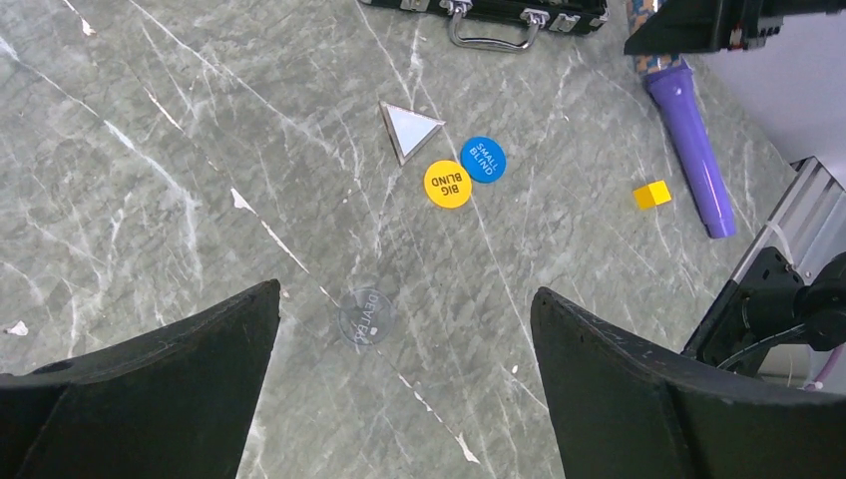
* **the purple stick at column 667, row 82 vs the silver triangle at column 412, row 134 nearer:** the silver triangle
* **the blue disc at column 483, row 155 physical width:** 50 mm
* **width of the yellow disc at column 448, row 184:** 49 mm
